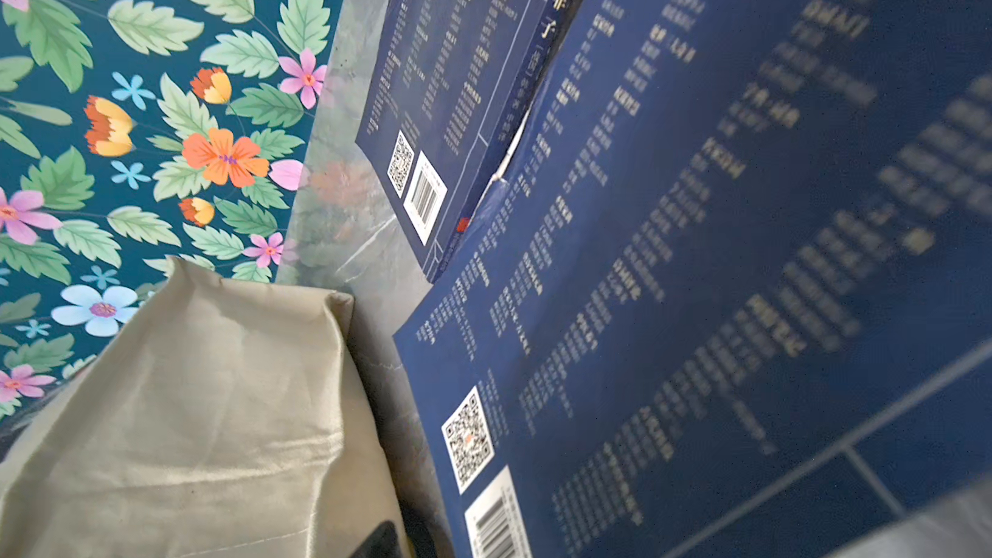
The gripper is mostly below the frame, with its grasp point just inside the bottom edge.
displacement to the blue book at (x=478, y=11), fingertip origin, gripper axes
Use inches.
left by 0.9 in, up by 4.5 in, forward by 4.9 in

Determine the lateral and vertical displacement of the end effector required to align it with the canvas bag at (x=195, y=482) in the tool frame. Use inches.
left by 7.5 in, down by 3.7 in

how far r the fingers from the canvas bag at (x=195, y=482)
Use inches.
9.2 in

